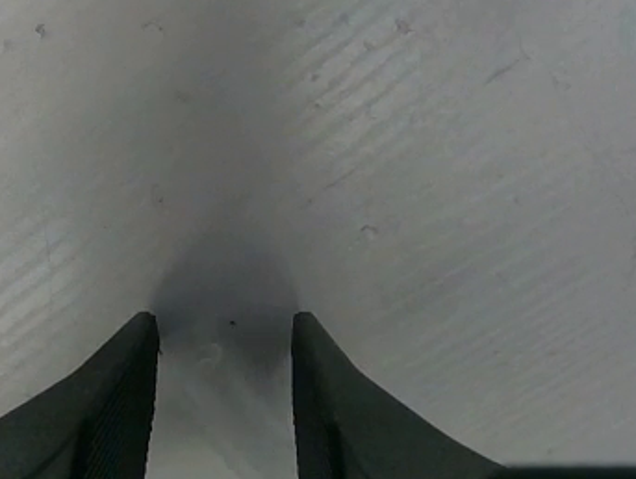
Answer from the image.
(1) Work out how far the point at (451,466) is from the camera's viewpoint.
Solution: I'd say 2.9 inches.
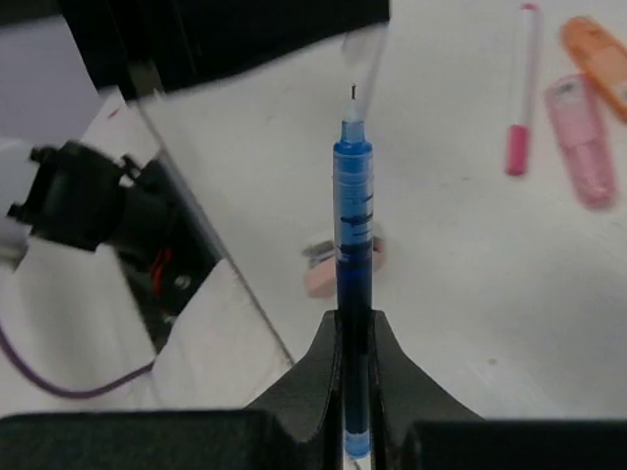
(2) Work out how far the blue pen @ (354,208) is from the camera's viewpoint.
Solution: I'd say 4.7 inches.
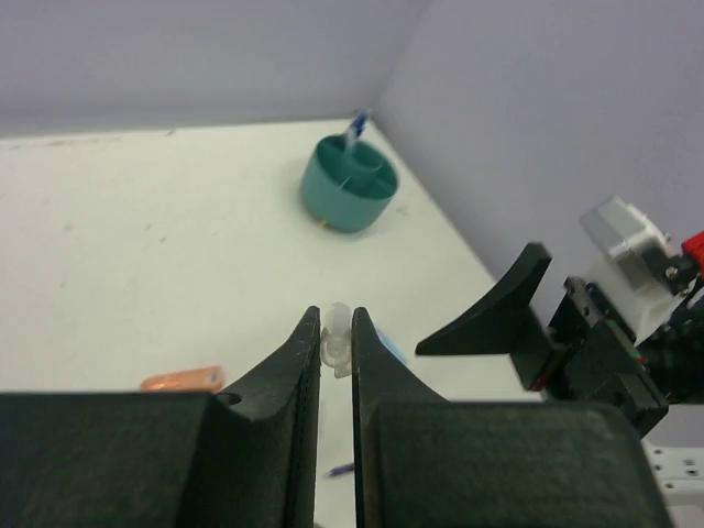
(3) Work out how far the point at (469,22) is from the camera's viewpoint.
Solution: I'd say 31.3 inches.
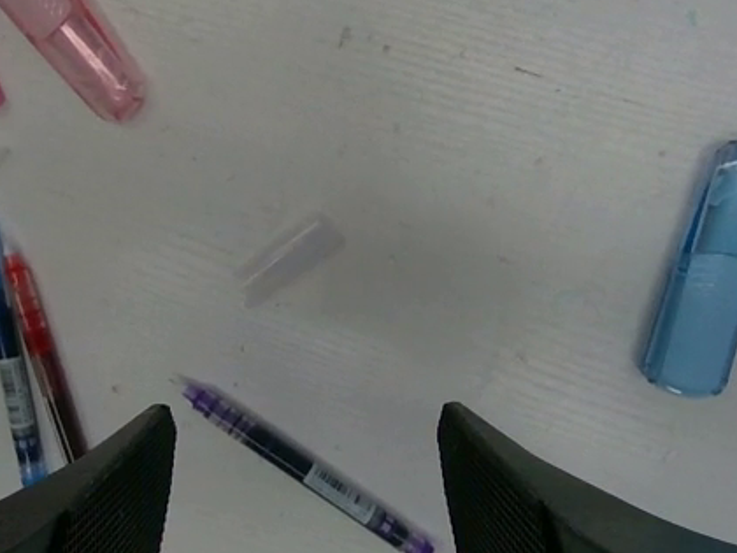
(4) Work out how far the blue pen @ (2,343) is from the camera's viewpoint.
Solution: I'd say 10.4 inches.
